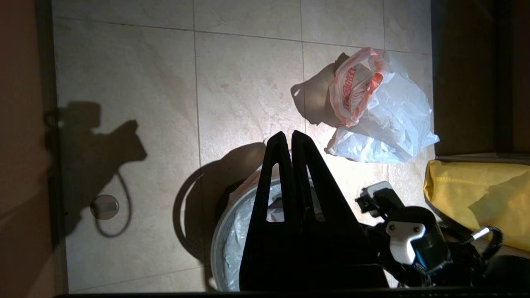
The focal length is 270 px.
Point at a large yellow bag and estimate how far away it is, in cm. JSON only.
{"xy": [477, 191], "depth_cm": 80.5}
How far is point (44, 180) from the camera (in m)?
0.544
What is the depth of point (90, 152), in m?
0.634
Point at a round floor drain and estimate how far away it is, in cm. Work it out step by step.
Location: (104, 206)
Edge pixels: (95, 217), (114, 197)
Span in the image = √((114 − 95)² + (217 − 197)²) = 28 px
Real span ≈ 6.3 cm
Distance from the camera = focal length × real span / span in the image = 270 × 6.3 / 28 = 60.8 cm
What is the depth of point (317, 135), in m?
0.817
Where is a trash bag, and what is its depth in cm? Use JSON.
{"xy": [374, 93], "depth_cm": 51.0}
